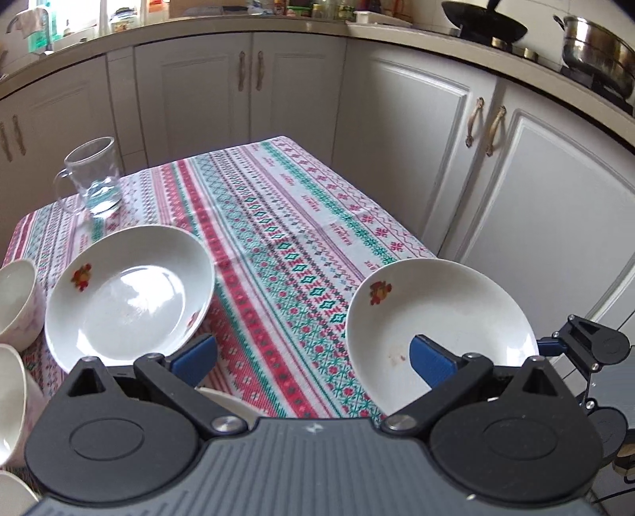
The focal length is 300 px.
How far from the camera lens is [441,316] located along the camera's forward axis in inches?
10.56

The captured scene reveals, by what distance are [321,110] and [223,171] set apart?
31.01 inches

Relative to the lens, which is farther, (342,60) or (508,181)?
(342,60)

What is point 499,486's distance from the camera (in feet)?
0.114

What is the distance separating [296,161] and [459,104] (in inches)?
20.41

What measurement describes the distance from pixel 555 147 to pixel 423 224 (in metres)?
0.519

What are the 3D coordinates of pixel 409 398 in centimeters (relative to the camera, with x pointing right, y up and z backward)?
(7.3, -10.1, -20.7)

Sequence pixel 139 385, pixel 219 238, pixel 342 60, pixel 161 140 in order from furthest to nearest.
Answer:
pixel 342 60 > pixel 161 140 > pixel 219 238 > pixel 139 385

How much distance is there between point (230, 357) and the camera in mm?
230

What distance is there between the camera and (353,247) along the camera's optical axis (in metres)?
0.337

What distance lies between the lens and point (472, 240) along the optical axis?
0.790 m

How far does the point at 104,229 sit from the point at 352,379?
36.5 cm

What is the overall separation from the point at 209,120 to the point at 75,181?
69.5cm

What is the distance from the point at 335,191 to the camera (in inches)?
16.50

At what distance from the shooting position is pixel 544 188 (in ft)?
1.758

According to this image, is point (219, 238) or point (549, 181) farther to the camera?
point (549, 181)

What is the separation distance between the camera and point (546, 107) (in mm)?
443

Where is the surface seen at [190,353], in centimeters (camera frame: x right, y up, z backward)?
(-5.2, -3.5, -11.2)

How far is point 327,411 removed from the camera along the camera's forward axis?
0.205m

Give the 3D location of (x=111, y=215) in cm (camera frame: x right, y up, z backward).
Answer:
(-29.8, 7.7, -35.3)

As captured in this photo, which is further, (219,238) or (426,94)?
(426,94)

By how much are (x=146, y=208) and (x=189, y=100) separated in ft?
2.134

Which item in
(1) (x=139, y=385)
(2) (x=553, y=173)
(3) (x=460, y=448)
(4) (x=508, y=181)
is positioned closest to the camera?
(3) (x=460, y=448)
